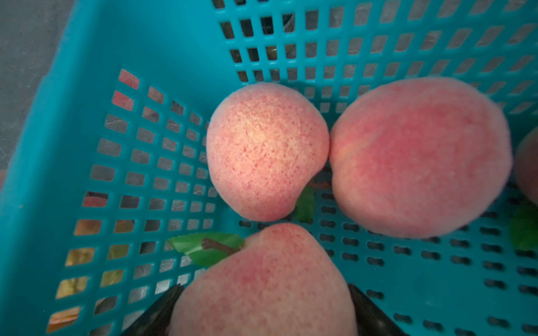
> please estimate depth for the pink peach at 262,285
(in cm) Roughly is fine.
6 centimetres
